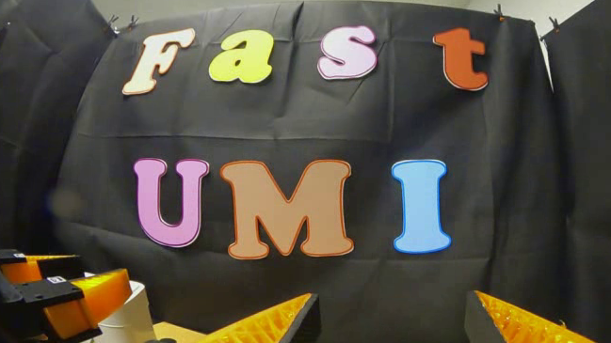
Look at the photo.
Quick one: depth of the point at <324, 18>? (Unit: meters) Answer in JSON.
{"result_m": 0.998}
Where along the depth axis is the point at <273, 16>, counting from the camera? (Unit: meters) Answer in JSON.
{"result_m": 1.040}
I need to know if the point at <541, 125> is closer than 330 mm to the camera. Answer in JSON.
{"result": false}
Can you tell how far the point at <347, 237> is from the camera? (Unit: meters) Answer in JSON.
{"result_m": 0.772}
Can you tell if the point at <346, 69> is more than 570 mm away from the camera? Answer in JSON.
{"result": true}
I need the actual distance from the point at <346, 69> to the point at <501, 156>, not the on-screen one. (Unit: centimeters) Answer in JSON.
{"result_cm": 53.8}
